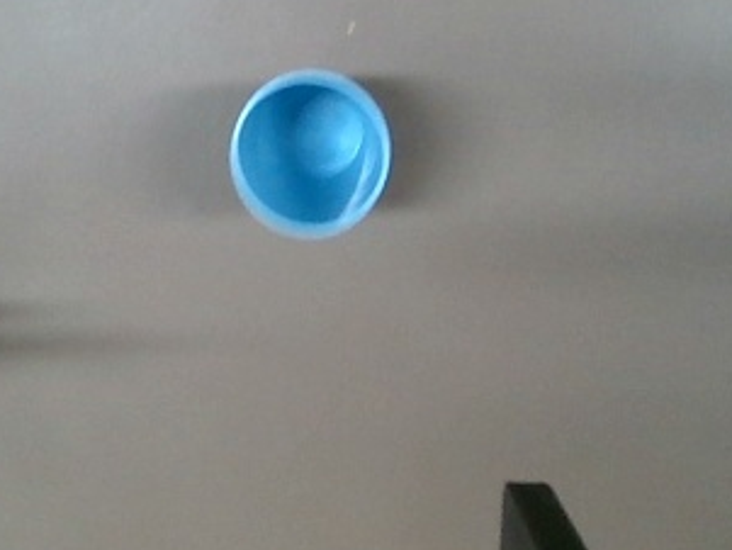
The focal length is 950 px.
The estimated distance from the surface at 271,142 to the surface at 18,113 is 16 cm.
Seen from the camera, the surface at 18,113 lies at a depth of 56 cm.
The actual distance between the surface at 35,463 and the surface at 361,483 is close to 21 cm.
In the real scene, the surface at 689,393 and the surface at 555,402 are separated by 8 cm, point to point.
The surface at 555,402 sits 60 cm from the camera.
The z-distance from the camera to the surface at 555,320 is 59 cm.
